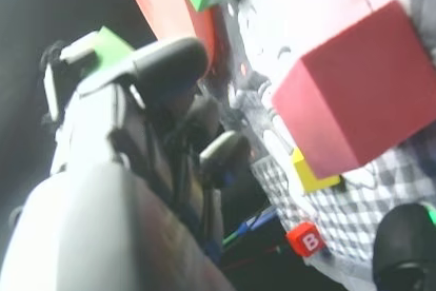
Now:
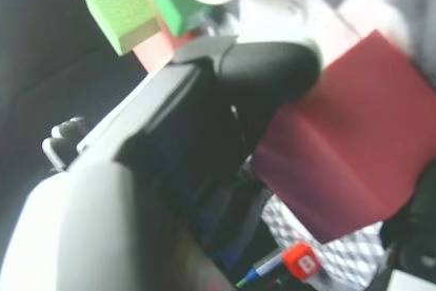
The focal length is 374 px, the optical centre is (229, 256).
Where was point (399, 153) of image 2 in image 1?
[396, 101]
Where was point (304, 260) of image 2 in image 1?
[308, 239]
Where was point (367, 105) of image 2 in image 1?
[369, 59]
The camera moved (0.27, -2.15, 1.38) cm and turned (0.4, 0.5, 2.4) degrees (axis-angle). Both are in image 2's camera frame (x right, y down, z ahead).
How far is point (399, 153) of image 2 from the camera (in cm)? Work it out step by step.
Same point in image 1: (396, 101)
Lens distortion: too large to triangulate
Estimated depth ≈ 9.9 cm
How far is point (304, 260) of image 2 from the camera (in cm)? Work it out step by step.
Same point in image 1: (308, 239)
Lens distortion: small
Corrected for the turn = (308, 239) rotated by (-0.4, -0.5, -2.4) degrees = (304, 238)
Parallax in y = 238 − 260 = -22 px
Pixels from centre = 238 − 256 = -18 px
Depth = (focal length × move down − pixels from centre × move ahead) / parallax = (374 × (-2.15) − (-18) × 1.38) / (-22) = (-804.1 − (-24.84)) / (-22) = -779.26 / (-22) = 35.4 cm
